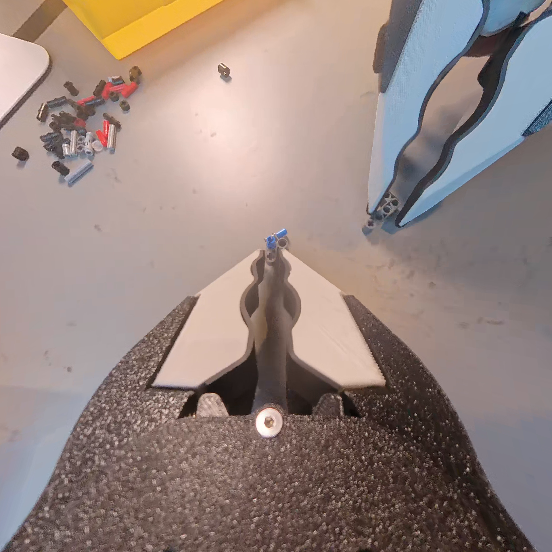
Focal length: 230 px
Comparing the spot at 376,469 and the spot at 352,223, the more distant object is the spot at 352,223.
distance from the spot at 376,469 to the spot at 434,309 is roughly 13 cm
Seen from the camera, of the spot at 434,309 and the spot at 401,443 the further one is the spot at 434,309.
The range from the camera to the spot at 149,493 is 4 cm.
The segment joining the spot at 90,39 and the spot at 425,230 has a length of 36 cm.
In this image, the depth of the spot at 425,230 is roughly 16 cm.
